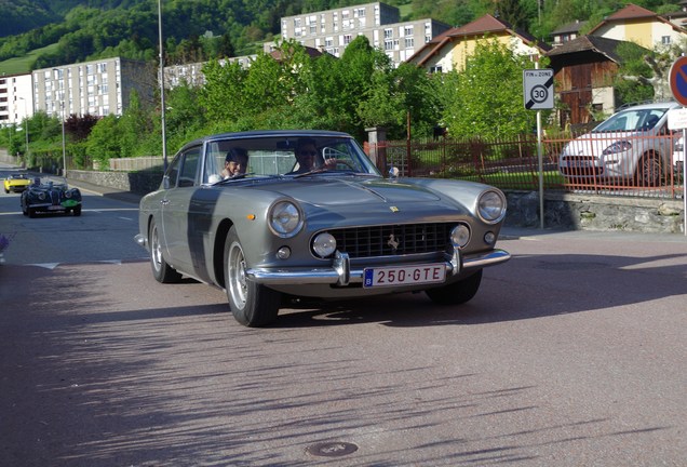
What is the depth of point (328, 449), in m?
3.939
